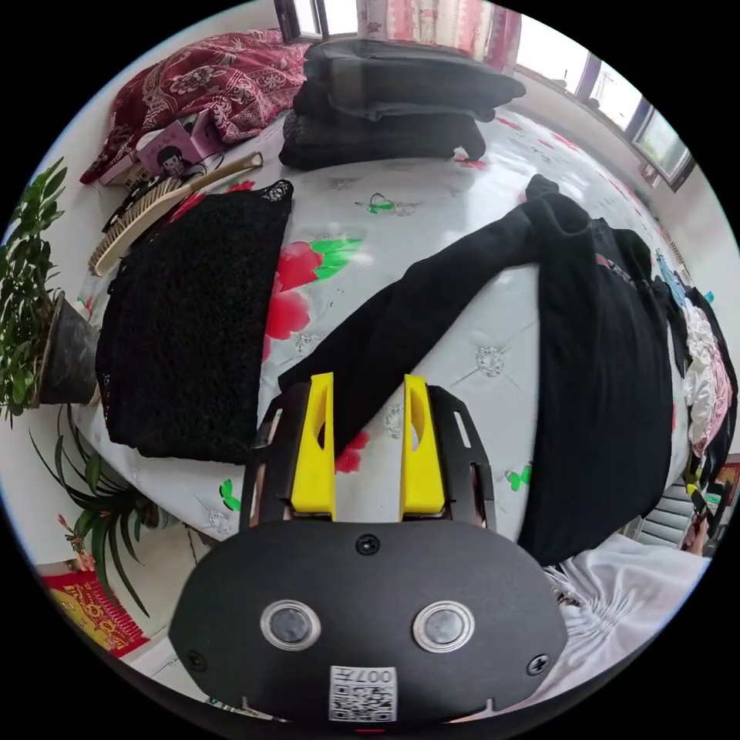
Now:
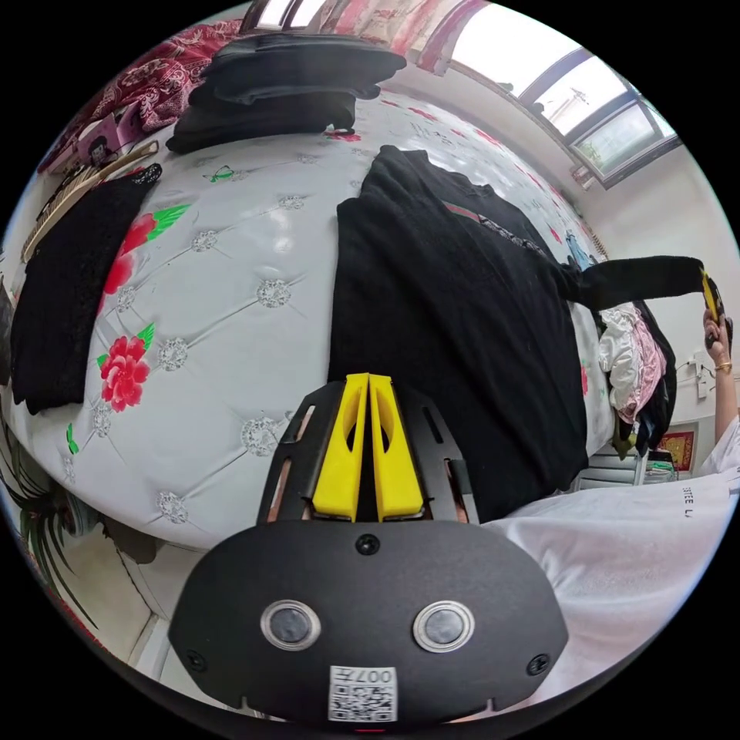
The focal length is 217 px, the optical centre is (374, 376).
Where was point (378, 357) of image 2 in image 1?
[564, 419]
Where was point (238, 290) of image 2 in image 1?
[457, 354]
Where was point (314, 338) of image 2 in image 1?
[523, 404]
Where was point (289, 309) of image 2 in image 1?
[504, 378]
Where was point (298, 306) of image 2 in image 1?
[510, 373]
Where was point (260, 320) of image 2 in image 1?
[482, 387]
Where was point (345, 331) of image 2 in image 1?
[545, 398]
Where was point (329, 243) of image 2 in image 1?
[521, 305]
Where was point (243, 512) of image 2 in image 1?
hidden
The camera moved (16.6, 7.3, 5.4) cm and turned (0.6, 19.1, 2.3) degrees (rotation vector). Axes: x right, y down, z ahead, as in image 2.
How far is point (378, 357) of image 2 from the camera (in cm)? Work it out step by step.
Match in image 1: (564, 419)
Lens distortion: too large to triangulate
Depth ≈ 23.6 cm
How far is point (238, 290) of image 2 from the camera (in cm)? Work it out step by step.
Match in image 1: (457, 354)
Lens distortion: too large to triangulate
Depth ≈ 20.8 cm
